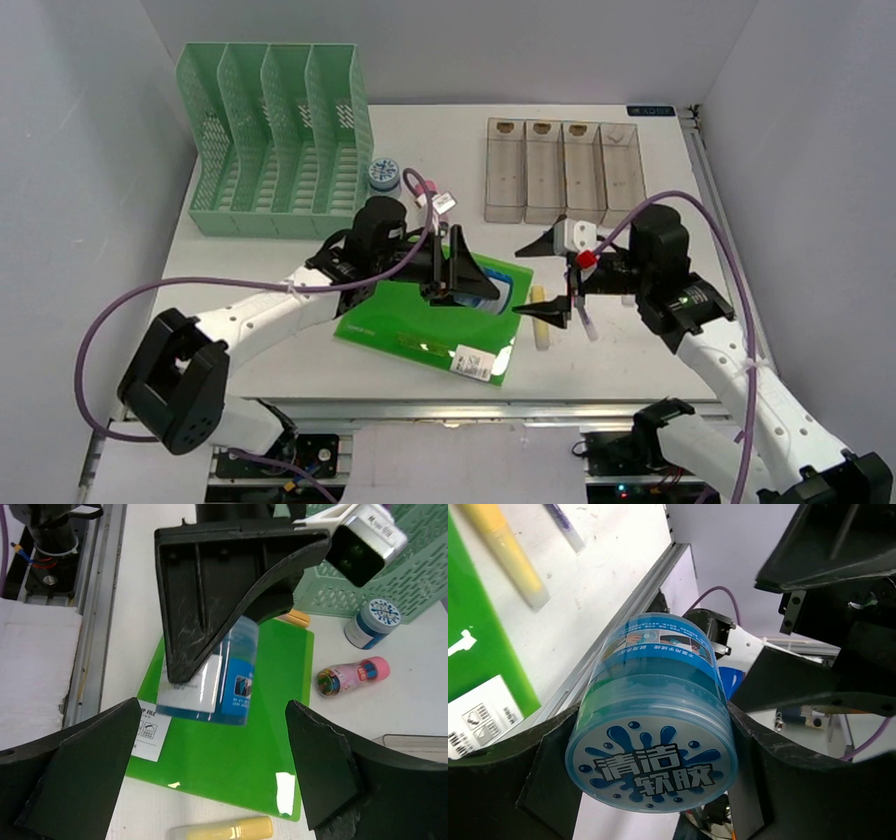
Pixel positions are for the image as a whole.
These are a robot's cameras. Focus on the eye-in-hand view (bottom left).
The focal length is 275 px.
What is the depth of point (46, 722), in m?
0.34
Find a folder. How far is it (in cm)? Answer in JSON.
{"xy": [231, 756], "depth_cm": 36.4}
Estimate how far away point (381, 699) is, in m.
0.46
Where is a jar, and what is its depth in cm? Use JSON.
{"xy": [224, 679], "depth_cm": 16.7}
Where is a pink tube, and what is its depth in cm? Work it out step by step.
Pixel: (350, 675)
Endpoints: (348, 663), (356, 688)
Size in the image = √((356 − 348)² + (688 − 663)²) = 26 px
Real size ≈ 4.0 cm
Distance = focal length × real size / size in the image = 275 × 4.0 / 26 = 42.3 cm
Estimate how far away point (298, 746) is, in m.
0.13
